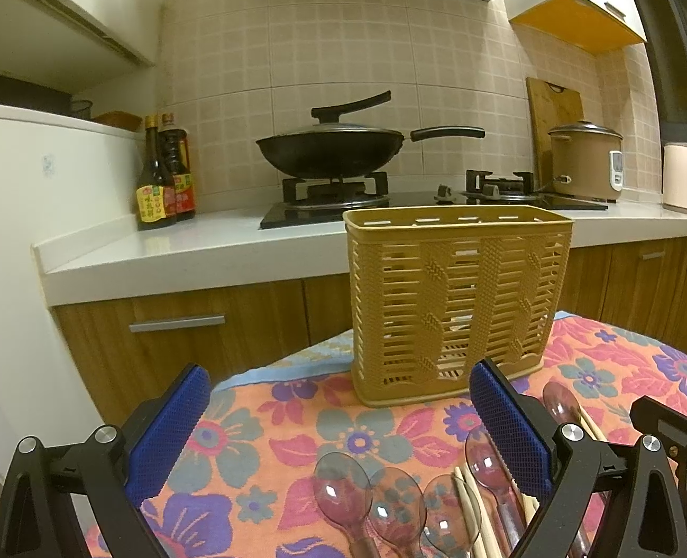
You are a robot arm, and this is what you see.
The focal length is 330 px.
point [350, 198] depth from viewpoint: 650 millimeters
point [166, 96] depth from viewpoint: 775 millimeters
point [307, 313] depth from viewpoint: 423 millimeters
